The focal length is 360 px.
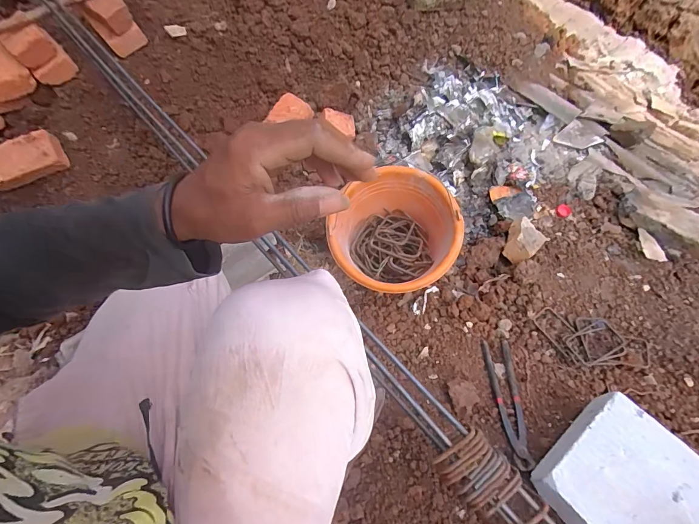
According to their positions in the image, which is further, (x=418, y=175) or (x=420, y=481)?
(x=418, y=175)

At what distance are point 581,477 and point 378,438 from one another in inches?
12.08

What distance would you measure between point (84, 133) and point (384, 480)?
943mm

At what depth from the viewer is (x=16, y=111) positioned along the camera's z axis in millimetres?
767

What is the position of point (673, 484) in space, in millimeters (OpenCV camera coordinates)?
(447, 308, 494)

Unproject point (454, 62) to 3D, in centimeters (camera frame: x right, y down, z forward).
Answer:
(28.6, -54.7, 97.9)

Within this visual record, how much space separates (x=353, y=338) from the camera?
274mm

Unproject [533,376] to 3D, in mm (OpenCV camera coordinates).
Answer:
(347, 217, 675)

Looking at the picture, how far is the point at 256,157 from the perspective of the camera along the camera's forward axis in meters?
0.221

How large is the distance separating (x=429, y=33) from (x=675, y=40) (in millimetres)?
892

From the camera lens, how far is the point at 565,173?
2.995 ft

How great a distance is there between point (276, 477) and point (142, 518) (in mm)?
90

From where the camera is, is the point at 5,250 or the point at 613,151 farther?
the point at 613,151

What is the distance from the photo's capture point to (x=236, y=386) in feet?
0.757

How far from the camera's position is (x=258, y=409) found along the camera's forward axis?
0.228 meters

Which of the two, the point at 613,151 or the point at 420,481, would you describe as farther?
the point at 613,151

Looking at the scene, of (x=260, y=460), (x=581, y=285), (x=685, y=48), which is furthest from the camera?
(x=685, y=48)

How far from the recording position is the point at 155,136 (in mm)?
794

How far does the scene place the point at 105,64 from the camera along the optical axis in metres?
0.775

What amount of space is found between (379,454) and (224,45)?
929mm

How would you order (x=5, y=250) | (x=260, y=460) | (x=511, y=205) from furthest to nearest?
(x=511, y=205), (x=5, y=250), (x=260, y=460)

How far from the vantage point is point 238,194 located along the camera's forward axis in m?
0.228

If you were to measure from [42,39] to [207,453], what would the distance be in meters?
0.919
